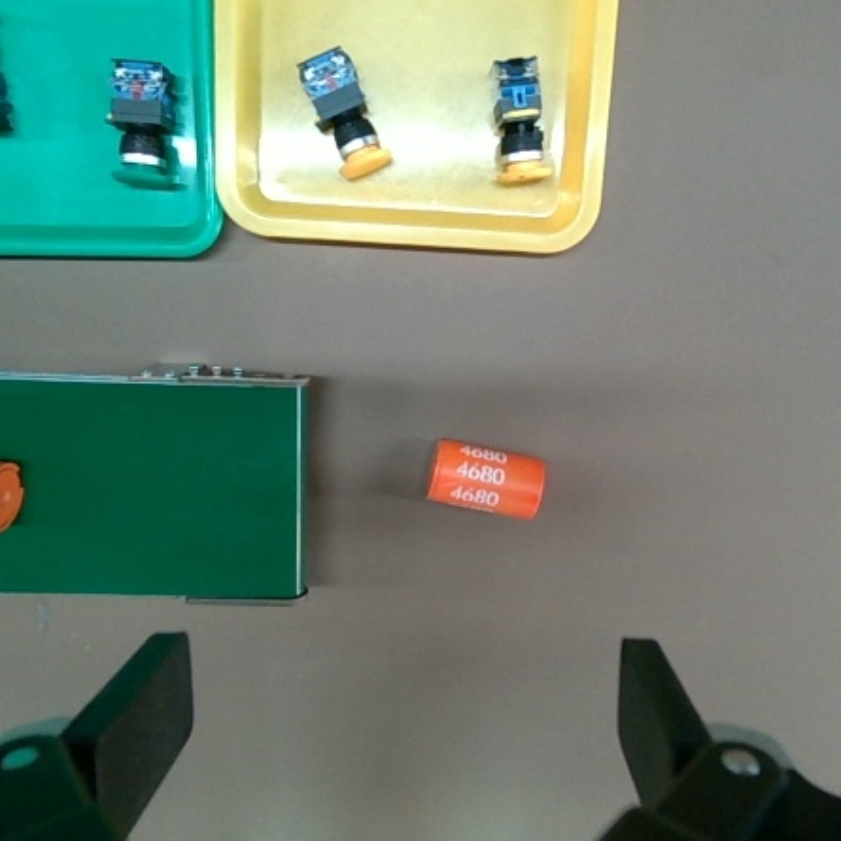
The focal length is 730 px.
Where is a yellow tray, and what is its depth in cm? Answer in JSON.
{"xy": [424, 10], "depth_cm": 50.5}
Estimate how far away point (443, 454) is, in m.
0.53
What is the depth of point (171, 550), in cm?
49.7
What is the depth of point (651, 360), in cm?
56.1
